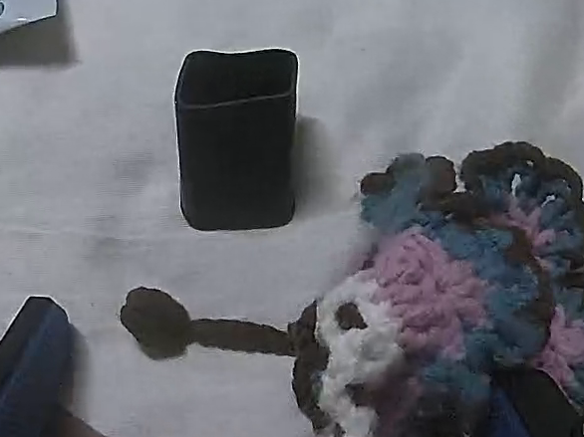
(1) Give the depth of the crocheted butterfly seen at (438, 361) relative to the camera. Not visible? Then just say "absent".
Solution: Around 8.4 cm.
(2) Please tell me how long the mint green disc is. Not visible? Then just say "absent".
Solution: absent
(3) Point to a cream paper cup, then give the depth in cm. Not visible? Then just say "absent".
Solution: absent
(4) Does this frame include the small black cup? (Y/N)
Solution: Y.
